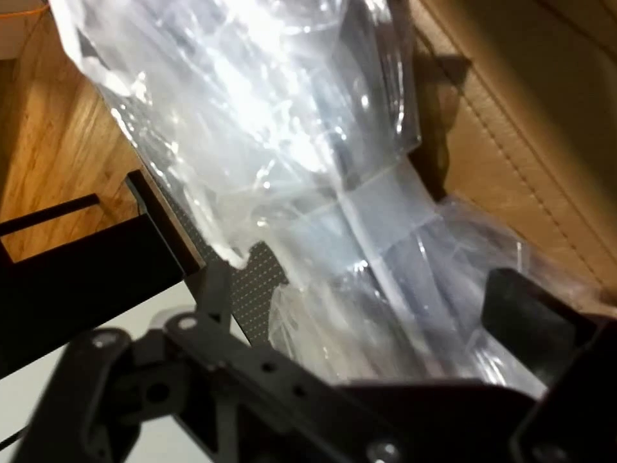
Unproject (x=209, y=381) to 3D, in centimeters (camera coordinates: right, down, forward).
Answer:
(-2.1, 3.1, 9.7)

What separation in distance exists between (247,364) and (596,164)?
5.54 inches

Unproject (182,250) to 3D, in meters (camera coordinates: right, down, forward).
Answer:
(-0.418, 0.063, 1.536)

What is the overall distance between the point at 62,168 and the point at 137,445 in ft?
4.144

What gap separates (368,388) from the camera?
96 mm

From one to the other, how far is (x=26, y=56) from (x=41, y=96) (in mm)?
156

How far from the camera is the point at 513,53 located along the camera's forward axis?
17.1 cm

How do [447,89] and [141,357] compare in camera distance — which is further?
[447,89]

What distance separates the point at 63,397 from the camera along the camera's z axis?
8.6 cm

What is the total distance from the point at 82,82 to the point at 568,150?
1.752m

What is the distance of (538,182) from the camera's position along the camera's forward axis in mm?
165

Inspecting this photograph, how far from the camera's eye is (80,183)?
1.868m

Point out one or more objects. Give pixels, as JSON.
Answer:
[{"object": "umbrella", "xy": [334, 180]}]

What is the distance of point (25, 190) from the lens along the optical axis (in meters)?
2.249

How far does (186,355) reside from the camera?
10.3cm

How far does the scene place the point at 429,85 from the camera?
0.569 feet

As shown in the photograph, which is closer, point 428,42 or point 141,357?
point 141,357

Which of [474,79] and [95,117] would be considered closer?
[474,79]
